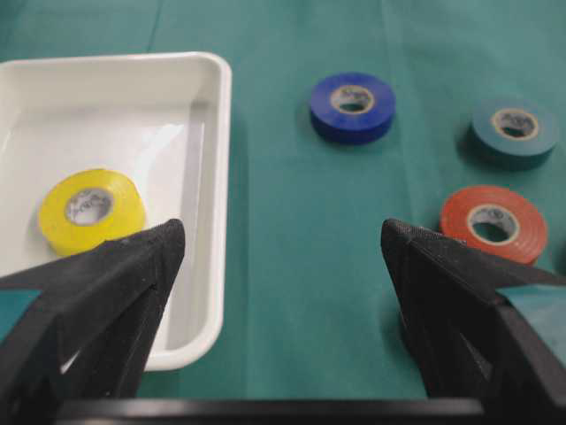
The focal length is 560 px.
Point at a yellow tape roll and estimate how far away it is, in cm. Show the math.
Pixel: (95, 207)
Endpoints: (40, 227), (136, 191)
Apparent span = √((136 − 40)² + (227 − 191)²) = 103 px
Actual span ≈ 7.3 cm
Distance from the camera = focal length × actual span ÷ apparent span = 560 × 7.3 ÷ 103 = 39.7 cm
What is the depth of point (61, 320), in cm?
9.1
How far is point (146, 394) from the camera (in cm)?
35.4
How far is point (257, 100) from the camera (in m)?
0.52
